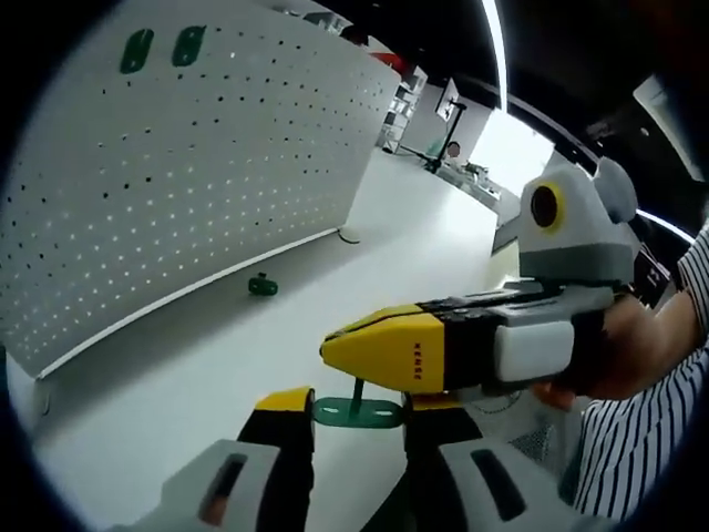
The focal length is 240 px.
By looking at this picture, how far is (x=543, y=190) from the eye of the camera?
89 mm

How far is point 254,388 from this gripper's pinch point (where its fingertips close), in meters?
0.17

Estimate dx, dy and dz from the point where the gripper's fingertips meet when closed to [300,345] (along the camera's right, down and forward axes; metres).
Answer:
(-0.069, 0.038, 0.165)

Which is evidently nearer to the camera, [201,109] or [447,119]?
[201,109]

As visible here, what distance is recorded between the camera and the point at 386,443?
221 mm

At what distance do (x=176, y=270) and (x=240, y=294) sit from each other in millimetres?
104

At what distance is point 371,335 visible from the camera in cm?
7.9

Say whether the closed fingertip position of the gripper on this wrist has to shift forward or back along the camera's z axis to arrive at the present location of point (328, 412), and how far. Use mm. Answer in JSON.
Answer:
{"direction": "back", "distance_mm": 34}

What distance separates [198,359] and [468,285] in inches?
22.63

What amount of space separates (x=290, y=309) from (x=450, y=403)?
28.1 cm

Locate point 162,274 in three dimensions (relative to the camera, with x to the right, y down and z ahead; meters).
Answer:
(-0.248, -0.003, 0.224)

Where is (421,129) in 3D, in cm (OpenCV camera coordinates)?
(147.4, -332.7, 437.1)

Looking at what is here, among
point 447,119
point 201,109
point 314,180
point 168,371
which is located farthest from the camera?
point 447,119

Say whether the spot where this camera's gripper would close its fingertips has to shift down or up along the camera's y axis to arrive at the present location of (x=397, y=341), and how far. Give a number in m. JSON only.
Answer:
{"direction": "up", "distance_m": 0.029}

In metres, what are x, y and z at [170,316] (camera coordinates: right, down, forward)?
(-0.251, 0.053, 0.239)

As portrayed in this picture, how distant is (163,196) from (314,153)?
0.736ft

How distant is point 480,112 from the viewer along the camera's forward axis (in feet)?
12.83

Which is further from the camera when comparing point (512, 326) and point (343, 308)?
point (343, 308)

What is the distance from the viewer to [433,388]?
0.228 ft

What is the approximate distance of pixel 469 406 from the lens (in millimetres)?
274

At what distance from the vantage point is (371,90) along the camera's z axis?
0.30 m

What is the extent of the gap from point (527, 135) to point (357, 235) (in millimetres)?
5746

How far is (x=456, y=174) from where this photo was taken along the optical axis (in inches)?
111.15

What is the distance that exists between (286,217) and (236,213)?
101 millimetres

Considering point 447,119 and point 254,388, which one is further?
point 447,119

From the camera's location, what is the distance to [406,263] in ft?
1.70

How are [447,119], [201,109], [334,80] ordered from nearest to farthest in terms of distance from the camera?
1. [201,109]
2. [334,80]
3. [447,119]
